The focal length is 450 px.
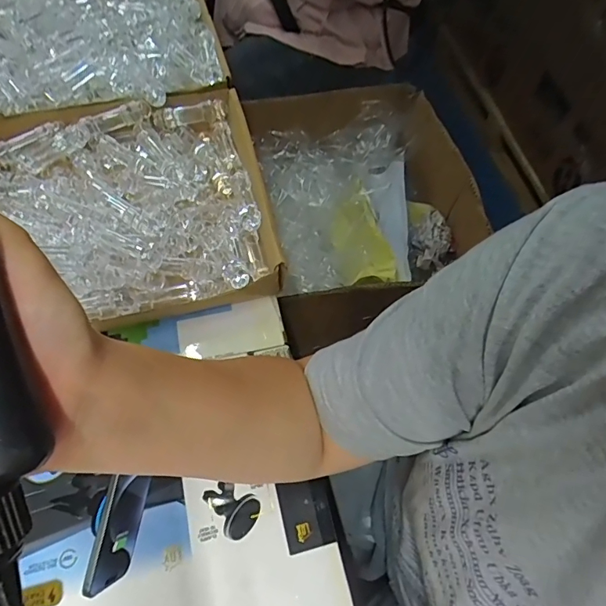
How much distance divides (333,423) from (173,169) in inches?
13.71

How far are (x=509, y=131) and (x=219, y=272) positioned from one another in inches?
55.03

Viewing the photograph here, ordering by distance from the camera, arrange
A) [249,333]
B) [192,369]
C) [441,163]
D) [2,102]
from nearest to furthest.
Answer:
[192,369], [249,333], [2,102], [441,163]

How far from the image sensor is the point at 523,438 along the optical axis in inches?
9.28

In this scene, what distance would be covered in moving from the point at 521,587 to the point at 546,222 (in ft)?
0.677

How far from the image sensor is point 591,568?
8.62 inches

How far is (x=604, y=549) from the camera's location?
0.213 meters

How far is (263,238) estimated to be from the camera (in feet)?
1.577

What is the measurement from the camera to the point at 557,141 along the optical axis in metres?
1.145

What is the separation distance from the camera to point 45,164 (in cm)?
51.6

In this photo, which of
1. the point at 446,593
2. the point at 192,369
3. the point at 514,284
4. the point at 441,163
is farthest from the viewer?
the point at 441,163

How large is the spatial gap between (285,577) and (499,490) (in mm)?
196

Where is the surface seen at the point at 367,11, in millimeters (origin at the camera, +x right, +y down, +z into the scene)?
(115, -520, 796)

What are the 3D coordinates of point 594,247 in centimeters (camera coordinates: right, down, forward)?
(13.3, -2.6, 20.4)

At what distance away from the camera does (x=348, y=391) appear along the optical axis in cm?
30.5

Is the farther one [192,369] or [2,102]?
[2,102]

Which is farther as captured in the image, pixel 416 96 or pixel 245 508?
pixel 416 96

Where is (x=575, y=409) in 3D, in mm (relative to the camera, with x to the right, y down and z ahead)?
(132, 51, 217)

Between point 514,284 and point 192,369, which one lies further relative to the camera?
point 192,369

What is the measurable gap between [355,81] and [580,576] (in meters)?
0.841

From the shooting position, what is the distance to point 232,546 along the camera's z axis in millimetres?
367

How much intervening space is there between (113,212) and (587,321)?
412mm

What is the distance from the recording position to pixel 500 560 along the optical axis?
256 mm
